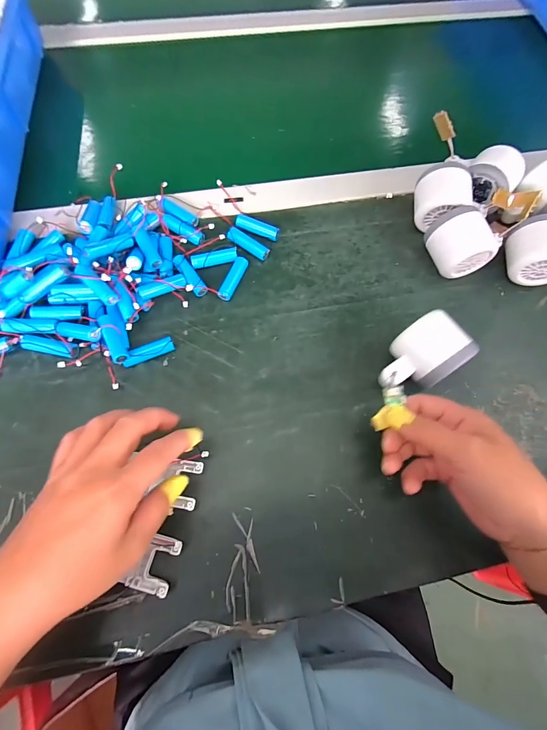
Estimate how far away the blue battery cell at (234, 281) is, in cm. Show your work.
Edge pixels: (244, 257), (221, 300)
True size: about 5.2 cm
Size in pixels = sqrt((244 - 221)^2 + (300 - 257)^2) = 49 px
Focal length: about 340 px
Depth = focal length * true size / size in pixels = 340 * 5.2 / 49 = 36.1 cm
